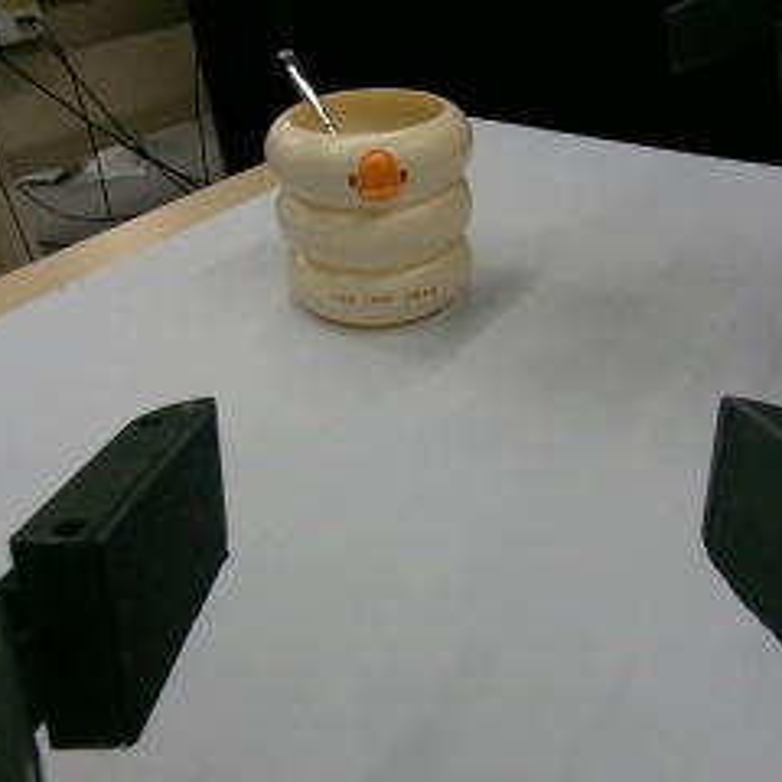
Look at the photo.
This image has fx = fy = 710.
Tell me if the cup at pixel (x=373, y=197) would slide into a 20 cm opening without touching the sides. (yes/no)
Yes.
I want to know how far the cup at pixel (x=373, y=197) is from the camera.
Somewhere near 31.8 cm.
